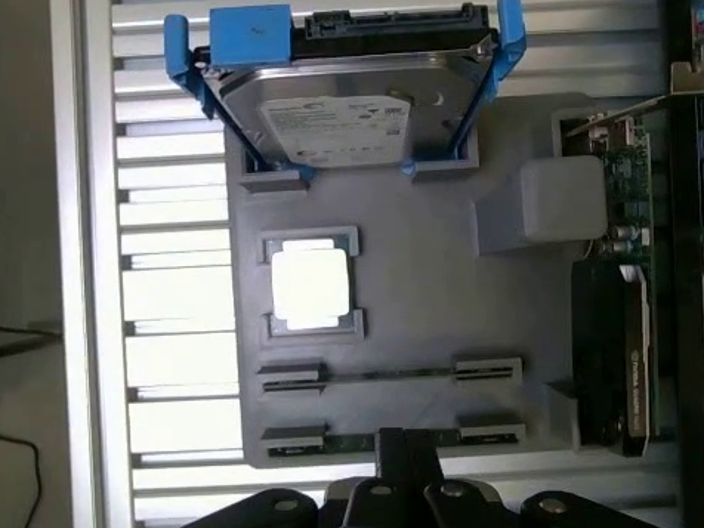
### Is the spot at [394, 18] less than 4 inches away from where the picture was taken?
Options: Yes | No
No

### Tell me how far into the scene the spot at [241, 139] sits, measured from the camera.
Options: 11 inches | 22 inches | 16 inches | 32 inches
11 inches

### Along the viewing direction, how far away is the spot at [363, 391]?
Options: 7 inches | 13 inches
13 inches

